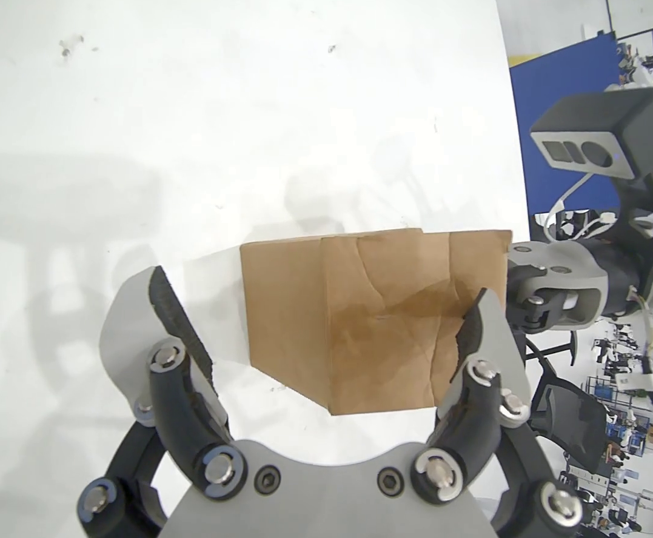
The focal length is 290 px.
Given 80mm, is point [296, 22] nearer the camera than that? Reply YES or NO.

NO

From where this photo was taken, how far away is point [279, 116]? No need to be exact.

Close to 198mm.

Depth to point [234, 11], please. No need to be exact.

174mm or so.

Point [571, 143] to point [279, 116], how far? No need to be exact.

Estimated: 175mm.

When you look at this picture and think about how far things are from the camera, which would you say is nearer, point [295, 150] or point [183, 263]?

It's point [183, 263].

